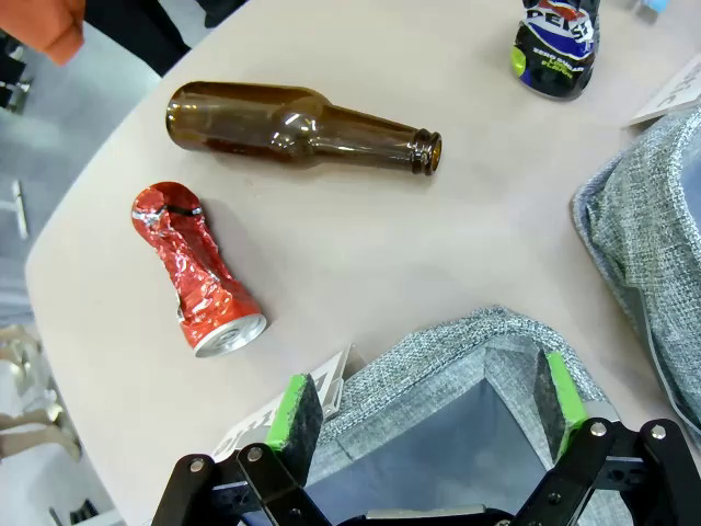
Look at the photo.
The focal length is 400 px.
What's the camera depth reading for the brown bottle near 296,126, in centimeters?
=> 23
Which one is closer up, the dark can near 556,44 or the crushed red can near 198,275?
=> dark can
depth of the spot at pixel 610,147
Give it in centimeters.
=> 21
